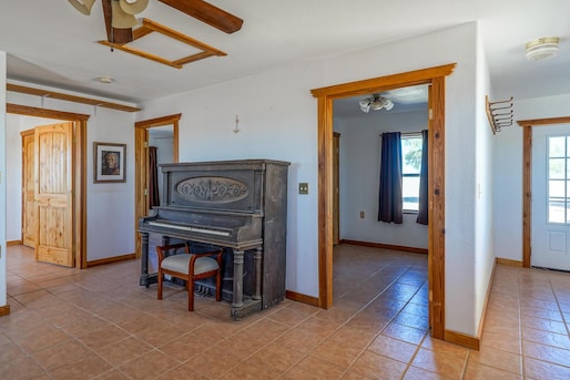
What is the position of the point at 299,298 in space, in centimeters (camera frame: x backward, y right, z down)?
(-339, 14, 105)

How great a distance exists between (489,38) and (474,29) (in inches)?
16.6

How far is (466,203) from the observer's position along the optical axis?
2.56 metres

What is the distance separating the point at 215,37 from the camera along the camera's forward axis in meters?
2.68

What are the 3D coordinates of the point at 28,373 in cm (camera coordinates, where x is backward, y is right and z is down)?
(-207, -158, 113)

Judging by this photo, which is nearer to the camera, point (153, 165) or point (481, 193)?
point (481, 193)

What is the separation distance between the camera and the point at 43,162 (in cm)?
480

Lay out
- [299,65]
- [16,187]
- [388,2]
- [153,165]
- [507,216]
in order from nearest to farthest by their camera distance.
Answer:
[388,2], [299,65], [507,216], [16,187], [153,165]

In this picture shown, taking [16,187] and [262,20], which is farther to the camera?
[16,187]

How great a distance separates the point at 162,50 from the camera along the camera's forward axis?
2.97 m

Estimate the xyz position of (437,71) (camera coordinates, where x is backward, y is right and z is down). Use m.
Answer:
(-2.63, 1.14, -0.90)

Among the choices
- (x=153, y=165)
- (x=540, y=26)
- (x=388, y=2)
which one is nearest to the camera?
(x=388, y=2)

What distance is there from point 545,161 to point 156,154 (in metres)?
7.73

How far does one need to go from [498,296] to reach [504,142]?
2.40m

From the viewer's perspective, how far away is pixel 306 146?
10.9ft

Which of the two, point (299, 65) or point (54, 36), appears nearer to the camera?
point (54, 36)

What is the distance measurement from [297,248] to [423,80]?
1844 mm

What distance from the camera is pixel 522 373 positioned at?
7.37 ft

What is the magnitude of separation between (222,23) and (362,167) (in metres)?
4.75

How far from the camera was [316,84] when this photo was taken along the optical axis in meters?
3.26

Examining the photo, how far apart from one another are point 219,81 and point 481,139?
2.72 metres

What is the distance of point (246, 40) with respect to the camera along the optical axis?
9.10 ft

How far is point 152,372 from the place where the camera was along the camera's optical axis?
213 centimetres
